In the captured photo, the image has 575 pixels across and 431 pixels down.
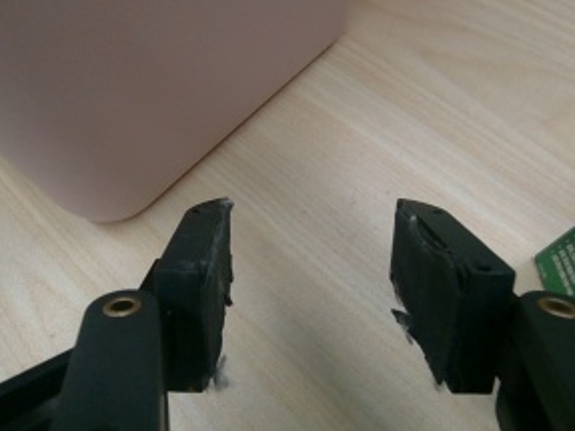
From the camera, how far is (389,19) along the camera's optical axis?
0.20 m

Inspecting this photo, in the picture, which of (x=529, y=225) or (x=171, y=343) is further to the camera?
(x=529, y=225)

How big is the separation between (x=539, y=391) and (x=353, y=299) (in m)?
0.09

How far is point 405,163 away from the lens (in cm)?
16.5

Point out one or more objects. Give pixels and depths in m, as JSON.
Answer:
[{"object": "box wall", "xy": [99, 69], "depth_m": 0.103}]

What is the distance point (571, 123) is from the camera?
0.17 meters

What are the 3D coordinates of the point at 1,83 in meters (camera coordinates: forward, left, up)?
(0.087, 0.059, 0.027)

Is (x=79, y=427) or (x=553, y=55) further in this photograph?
(x=553, y=55)

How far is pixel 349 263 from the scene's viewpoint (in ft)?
0.49

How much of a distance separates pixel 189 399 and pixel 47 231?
8.1 cm

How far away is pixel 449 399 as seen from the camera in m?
0.13

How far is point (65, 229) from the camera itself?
15.7 cm

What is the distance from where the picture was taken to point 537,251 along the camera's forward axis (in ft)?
0.49

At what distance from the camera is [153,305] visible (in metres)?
0.07

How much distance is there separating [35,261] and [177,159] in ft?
0.21

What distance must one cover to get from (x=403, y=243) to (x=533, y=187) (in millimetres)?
90

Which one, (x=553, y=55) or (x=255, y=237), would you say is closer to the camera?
(x=255, y=237)

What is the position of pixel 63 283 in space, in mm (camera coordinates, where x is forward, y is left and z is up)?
(148, 78, -24)
